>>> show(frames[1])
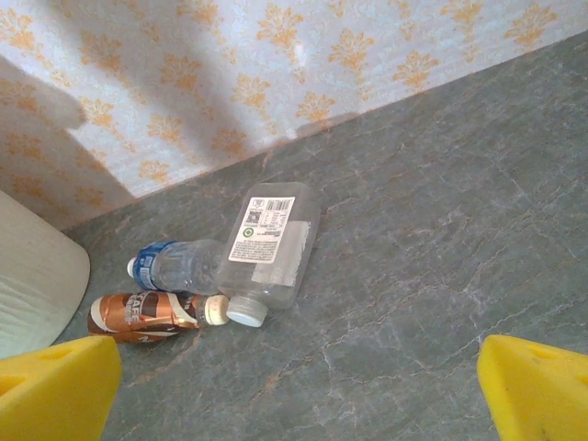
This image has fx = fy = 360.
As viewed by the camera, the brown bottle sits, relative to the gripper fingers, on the left.
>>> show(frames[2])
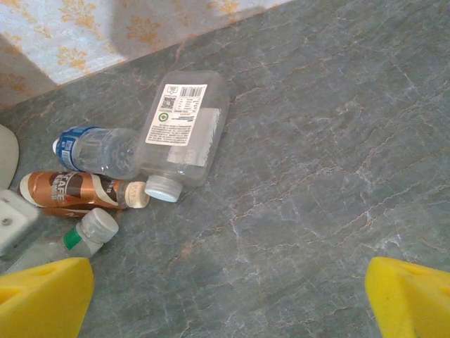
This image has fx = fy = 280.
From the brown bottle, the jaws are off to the right as seen in the photo.
